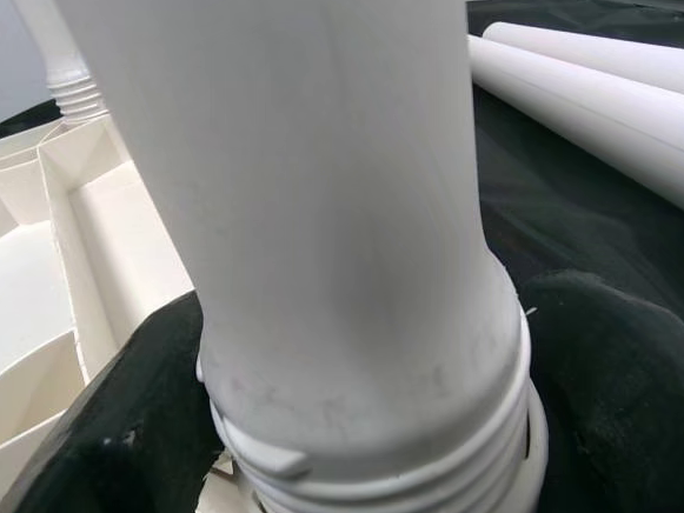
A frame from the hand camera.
Question: What depth does the camera see the surface at (135, 286) at?
Answer: 19.9 centimetres

Question: Q: distance between the surface at (550, 377) and the surface at (0, 213)?
Answer: 29.9 centimetres

Question: depth of the surface at (550, 377)
Answer: 7.5 centimetres

Question: If I drew a straight line from the surface at (641, 252) to the surface at (617, 408), how long would it be?
Answer: 11.5 centimetres

Question: How far is the surface at (213, 422) to the surface at (135, 286)?
Answer: 14.5 centimetres

Question: Give me the depth of the surface at (641, 252).
Answer: 15.7 centimetres

Question: I'd like to know which is nearer the camera: the surface at (0, 213) or the surface at (617, 408).
Answer: the surface at (617, 408)

Question: Tell me if the surface at (575, 459) is beyond 10 centimetres from the camera.
Answer: no

